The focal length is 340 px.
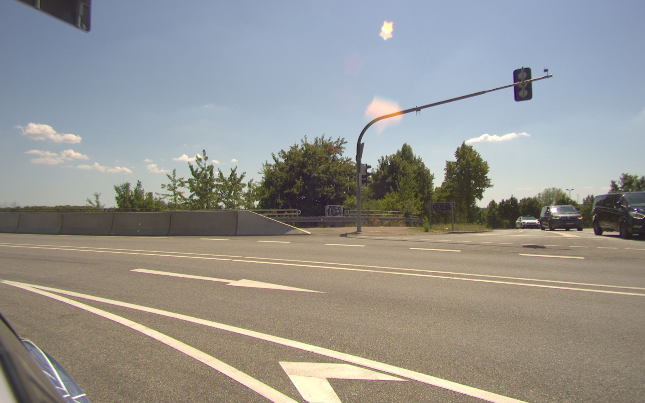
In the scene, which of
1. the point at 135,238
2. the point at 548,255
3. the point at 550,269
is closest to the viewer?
the point at 550,269

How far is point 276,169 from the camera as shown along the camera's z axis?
85.3 ft

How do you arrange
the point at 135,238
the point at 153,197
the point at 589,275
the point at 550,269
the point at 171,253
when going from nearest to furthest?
the point at 589,275 < the point at 550,269 < the point at 171,253 < the point at 135,238 < the point at 153,197

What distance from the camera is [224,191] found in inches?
923

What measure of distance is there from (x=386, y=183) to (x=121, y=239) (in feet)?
76.1

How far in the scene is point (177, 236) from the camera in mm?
16138

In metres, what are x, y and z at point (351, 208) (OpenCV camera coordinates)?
(2.32, 0.52, 22.67)

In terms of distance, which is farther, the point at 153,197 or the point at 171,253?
the point at 153,197

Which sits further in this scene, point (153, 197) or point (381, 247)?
point (153, 197)

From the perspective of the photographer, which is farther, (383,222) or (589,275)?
(383,222)

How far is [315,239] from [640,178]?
6025cm

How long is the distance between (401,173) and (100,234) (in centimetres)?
2494

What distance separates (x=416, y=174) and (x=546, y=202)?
5808cm

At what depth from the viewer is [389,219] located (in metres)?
23.4

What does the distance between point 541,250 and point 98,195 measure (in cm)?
2790

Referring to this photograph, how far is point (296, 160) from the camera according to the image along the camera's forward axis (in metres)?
23.9

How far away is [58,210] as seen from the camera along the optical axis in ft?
74.7

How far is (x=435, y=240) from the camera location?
12988 millimetres

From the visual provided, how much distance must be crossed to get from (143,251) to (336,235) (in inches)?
311

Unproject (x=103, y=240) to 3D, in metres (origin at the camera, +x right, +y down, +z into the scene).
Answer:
(-9.71, 1.76, 15.24)

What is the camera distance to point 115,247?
12.4 metres

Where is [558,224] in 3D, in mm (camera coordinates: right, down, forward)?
(17242, 1664, 23994)

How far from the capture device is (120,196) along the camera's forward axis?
77.1ft
